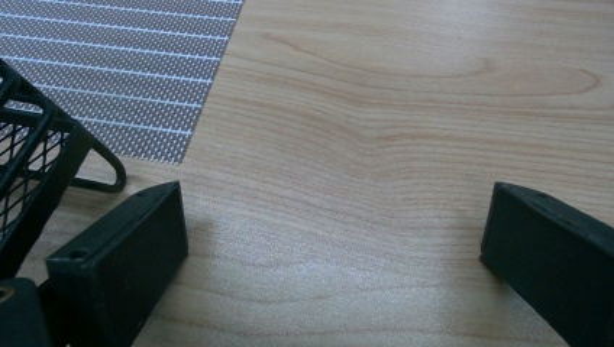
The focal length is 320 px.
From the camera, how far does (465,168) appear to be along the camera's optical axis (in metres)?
0.11

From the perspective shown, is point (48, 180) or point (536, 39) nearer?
point (48, 180)

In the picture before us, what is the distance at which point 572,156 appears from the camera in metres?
0.11

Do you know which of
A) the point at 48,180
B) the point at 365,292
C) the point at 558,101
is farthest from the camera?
the point at 558,101

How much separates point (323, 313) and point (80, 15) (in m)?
0.17

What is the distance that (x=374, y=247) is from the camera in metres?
0.10

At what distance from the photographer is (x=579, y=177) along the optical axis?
0.11 meters

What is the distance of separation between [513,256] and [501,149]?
0.05 m

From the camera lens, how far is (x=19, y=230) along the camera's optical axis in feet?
0.21

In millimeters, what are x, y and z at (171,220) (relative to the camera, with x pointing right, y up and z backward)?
(-33, -11, -77)

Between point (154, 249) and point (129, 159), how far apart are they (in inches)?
2.17

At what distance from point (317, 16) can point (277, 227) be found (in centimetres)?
10.1

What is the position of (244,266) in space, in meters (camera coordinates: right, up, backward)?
(-0.018, -0.028, -0.094)

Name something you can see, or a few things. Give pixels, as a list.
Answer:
- black wire basket (29, 166)

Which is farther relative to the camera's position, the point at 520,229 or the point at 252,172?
the point at 252,172

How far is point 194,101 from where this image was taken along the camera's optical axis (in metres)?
0.12

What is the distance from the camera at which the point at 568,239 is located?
0.206 ft

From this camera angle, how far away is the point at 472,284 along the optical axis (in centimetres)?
9.2
